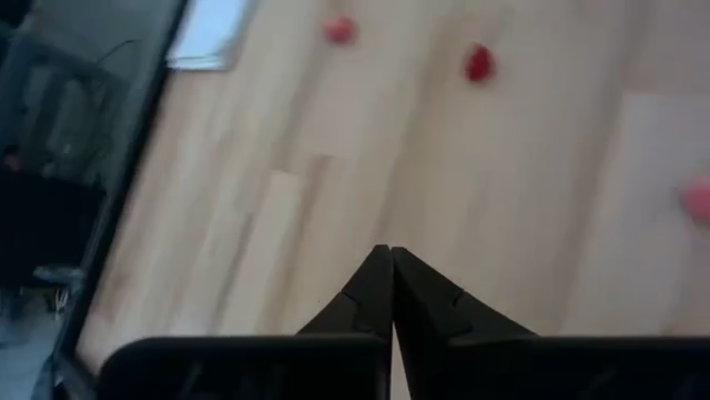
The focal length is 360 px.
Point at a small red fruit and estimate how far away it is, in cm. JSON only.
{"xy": [482, 62], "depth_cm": 26.4}
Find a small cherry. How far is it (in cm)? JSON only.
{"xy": [338, 28], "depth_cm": 34.4}
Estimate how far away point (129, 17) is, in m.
2.716
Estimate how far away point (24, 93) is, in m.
2.489
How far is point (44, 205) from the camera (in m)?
2.009
